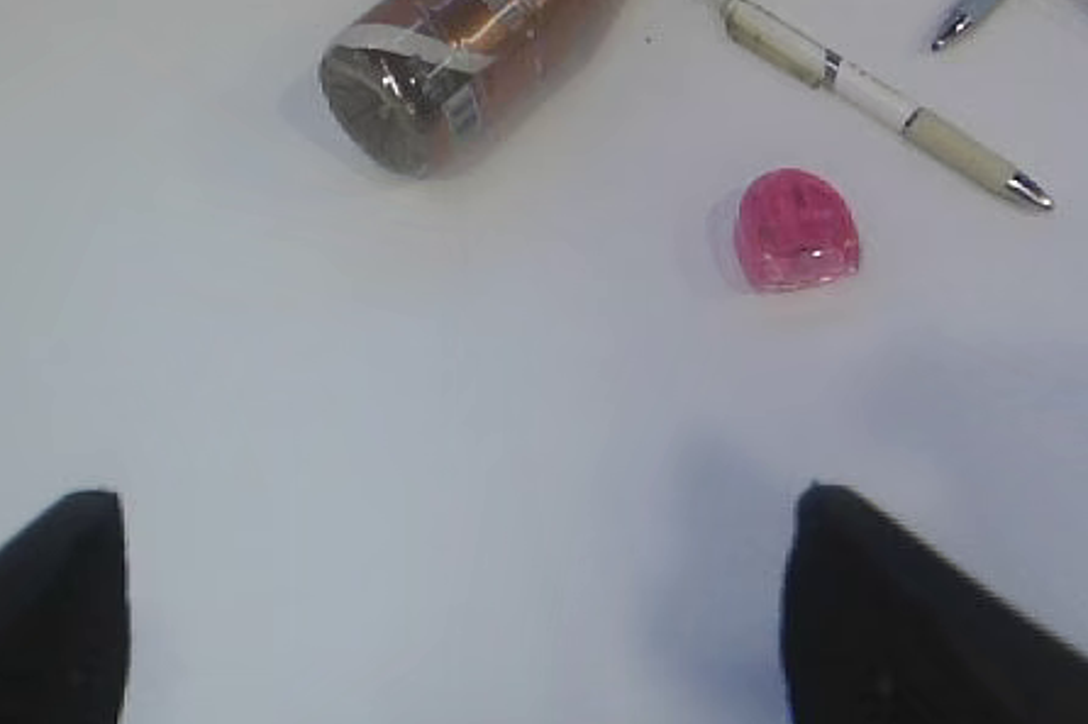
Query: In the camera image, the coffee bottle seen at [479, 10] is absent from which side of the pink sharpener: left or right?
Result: right
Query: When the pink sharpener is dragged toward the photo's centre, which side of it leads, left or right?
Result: left
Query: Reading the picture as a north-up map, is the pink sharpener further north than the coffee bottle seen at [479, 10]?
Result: no
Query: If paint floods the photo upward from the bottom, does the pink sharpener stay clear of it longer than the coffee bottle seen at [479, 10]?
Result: no
